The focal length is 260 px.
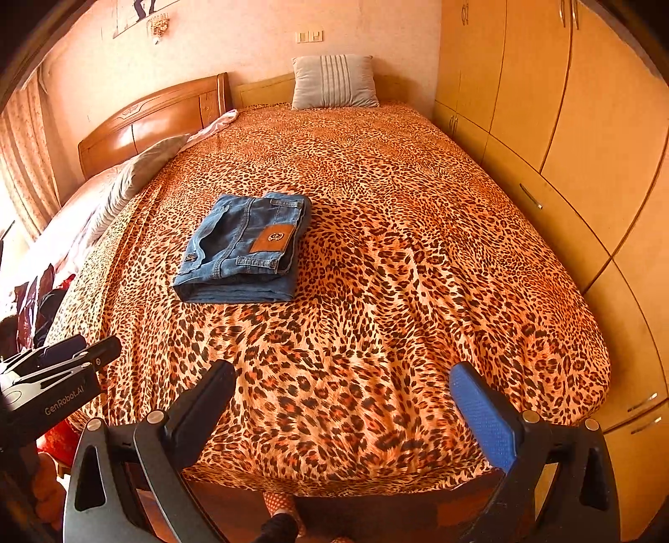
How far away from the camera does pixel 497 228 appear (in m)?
0.480

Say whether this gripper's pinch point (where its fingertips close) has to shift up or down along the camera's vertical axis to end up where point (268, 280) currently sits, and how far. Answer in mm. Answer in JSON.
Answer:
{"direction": "up", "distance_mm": 43}

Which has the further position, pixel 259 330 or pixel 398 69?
pixel 398 69

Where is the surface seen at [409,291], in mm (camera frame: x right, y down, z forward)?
(101, 10, 374)

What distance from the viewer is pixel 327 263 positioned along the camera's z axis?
1.348ft

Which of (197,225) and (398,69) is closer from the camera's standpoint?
(197,225)

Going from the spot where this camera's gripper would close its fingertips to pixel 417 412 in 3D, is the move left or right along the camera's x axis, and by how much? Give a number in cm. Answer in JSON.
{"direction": "right", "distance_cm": 8.7}

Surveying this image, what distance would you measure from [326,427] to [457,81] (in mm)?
1837

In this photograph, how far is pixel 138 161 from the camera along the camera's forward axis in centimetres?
61.3

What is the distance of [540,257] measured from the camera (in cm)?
42.9

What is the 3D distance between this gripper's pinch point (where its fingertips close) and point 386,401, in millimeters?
179

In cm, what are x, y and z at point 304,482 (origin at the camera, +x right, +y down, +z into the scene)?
(-4.2, 22.7, 23.0)

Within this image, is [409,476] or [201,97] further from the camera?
[201,97]

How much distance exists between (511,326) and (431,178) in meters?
0.445

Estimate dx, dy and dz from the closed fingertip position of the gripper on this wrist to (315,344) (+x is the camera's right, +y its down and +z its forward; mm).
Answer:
(-34, 39, 191)

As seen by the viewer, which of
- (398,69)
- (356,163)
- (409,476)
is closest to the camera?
(409,476)

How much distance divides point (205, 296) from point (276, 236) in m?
0.146

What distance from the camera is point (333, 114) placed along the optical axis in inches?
40.88

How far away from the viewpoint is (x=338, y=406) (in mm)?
270

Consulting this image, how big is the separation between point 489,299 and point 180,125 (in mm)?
2080

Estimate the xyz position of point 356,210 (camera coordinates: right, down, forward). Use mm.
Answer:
(31, -152, 505)

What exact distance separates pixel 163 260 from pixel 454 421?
56.4cm

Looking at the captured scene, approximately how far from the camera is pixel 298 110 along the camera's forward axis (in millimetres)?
1133

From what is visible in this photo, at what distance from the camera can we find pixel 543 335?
0.313 metres

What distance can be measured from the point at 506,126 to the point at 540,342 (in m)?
1.102

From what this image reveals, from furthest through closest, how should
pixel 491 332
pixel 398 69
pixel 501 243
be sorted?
pixel 398 69
pixel 501 243
pixel 491 332

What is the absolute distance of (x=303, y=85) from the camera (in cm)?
113.9
